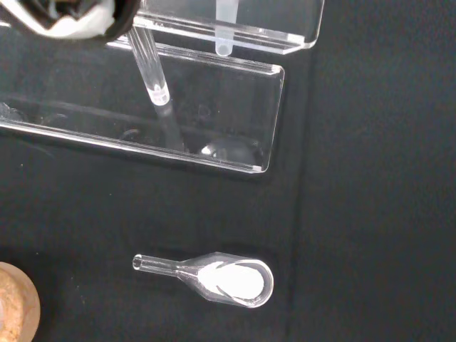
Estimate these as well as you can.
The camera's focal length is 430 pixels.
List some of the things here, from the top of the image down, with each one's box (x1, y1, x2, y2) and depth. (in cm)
1. clear acrylic rack: [0, 25, 284, 173]; 36.6 cm
2. clear test tube: [128, 26, 170, 106]; 27.1 cm
3. glass weighing funnel: [133, 252, 274, 309]; 32.5 cm
4. white powder: [197, 261, 264, 299]; 32.5 cm
5. round cork object: [0, 262, 41, 342]; 30.0 cm

